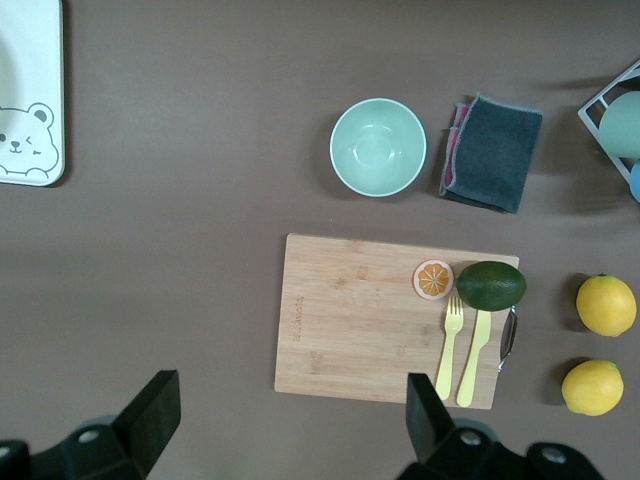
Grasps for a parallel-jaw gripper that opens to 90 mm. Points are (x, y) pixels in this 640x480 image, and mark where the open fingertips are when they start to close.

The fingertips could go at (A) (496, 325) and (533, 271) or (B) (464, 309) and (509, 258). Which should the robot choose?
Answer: B

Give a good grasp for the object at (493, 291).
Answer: [[472, 313], [506, 256]]

